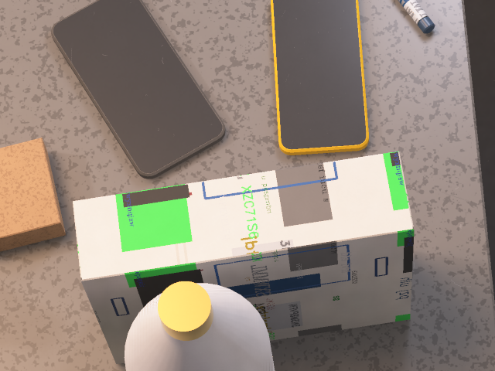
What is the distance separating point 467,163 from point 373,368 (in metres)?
0.179

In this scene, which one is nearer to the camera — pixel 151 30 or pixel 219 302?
pixel 219 302

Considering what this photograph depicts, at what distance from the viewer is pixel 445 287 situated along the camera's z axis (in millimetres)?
1320

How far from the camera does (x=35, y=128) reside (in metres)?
1.398

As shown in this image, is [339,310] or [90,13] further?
[90,13]

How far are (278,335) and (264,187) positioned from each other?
169mm

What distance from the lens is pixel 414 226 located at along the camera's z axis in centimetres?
134.2

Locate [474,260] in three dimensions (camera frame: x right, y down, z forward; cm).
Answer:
(16.9, 5.6, 132.8)

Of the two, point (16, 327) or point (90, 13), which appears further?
point (90, 13)

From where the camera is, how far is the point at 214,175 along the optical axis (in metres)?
1.371

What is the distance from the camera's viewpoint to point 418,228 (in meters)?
1.341

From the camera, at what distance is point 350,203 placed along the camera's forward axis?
1166 millimetres

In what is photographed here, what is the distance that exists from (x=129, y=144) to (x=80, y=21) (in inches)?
4.67

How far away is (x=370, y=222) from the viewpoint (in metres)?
1.160

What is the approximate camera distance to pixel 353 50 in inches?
55.02

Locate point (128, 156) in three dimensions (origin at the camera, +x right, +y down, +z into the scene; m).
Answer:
(-0.091, -0.022, 1.374)

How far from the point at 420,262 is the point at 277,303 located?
14.1 cm
